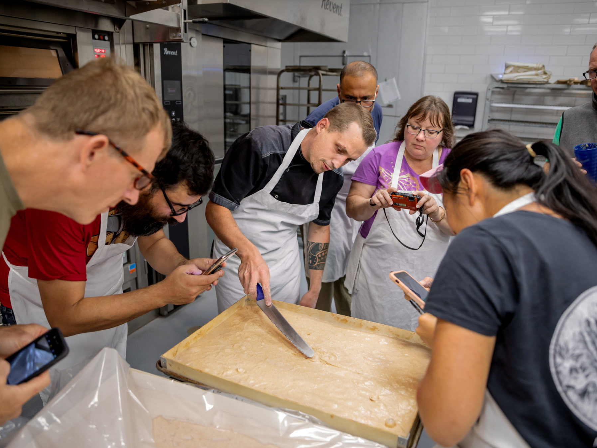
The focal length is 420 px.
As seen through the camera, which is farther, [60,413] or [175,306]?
[175,306]

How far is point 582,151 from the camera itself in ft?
6.46

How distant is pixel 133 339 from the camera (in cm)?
278

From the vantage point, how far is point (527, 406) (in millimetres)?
806

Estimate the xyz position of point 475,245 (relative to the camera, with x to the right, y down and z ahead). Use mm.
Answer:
(337, 41, 793)

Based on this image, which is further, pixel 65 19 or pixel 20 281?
pixel 65 19

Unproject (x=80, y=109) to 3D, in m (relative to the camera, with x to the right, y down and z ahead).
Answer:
(-0.38, -0.20, 0.72)

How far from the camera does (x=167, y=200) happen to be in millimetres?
1353

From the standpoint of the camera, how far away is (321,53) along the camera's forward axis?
5968mm

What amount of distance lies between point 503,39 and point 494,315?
553 centimetres

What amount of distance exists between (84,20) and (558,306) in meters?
2.32

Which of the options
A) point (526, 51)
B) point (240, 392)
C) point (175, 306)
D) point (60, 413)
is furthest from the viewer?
point (526, 51)

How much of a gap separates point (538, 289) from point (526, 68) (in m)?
5.13

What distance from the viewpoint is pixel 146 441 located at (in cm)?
102

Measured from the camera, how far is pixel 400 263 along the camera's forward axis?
2.07 metres

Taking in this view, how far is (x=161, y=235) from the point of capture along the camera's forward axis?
180 centimetres

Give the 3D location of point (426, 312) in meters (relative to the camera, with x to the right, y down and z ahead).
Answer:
(0.29, 0.20, 0.96)

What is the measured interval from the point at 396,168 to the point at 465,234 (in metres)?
1.33

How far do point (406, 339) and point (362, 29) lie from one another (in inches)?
208

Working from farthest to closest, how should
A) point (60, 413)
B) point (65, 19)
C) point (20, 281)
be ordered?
1. point (65, 19)
2. point (20, 281)
3. point (60, 413)

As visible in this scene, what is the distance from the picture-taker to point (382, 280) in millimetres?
2099

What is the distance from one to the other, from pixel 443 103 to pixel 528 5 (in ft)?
13.7

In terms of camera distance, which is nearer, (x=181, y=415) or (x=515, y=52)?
(x=181, y=415)
